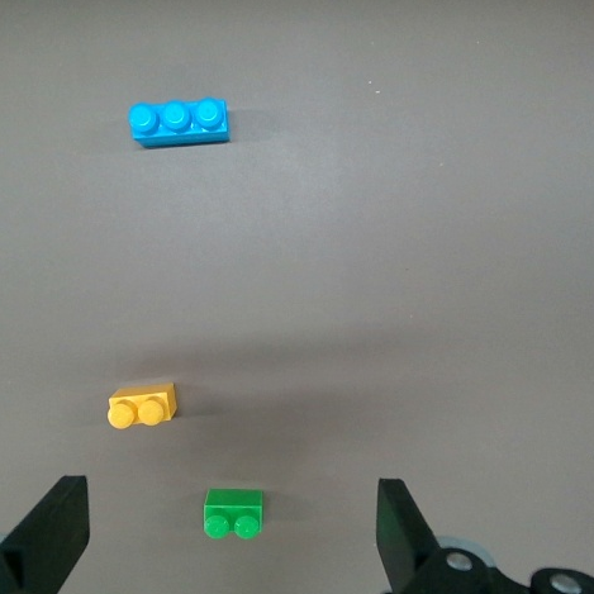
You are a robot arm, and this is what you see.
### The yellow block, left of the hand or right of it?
left

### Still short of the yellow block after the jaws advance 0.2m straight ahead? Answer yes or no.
yes

